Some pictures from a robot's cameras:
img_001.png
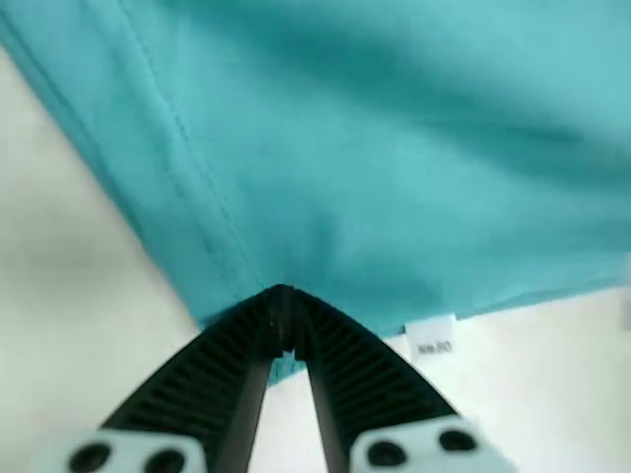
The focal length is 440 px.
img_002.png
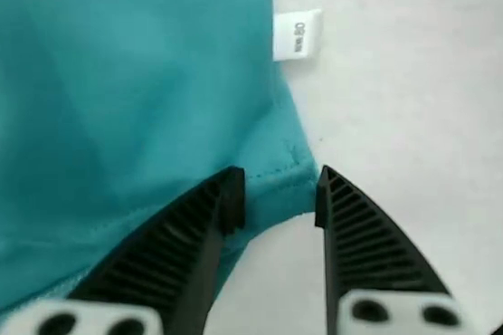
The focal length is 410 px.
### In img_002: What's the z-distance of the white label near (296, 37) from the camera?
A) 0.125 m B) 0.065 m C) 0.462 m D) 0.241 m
A) 0.125 m

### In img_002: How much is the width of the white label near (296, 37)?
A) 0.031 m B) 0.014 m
B) 0.014 m

